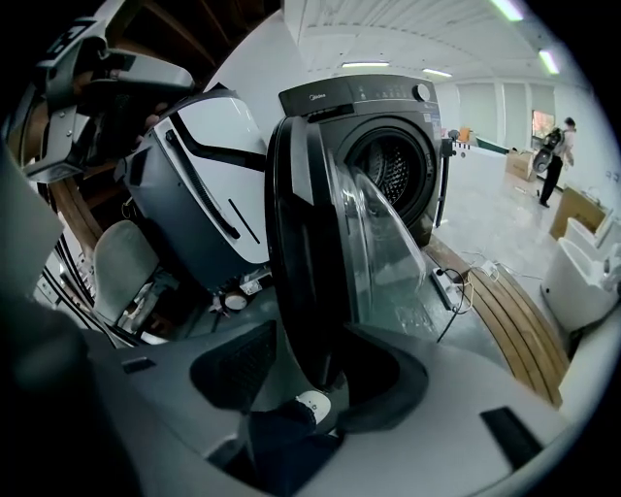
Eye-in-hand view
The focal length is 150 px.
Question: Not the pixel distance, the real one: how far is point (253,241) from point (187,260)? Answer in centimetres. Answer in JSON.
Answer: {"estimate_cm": 35.0}

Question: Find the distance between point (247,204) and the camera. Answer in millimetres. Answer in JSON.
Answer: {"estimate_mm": 567}

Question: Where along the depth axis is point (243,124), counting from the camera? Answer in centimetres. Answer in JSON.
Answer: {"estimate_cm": 46.4}

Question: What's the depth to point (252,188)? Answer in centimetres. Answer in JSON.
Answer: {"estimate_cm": 54.9}

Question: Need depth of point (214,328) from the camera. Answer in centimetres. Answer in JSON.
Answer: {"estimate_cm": 79.4}

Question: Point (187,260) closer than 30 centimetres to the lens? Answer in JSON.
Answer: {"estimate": false}

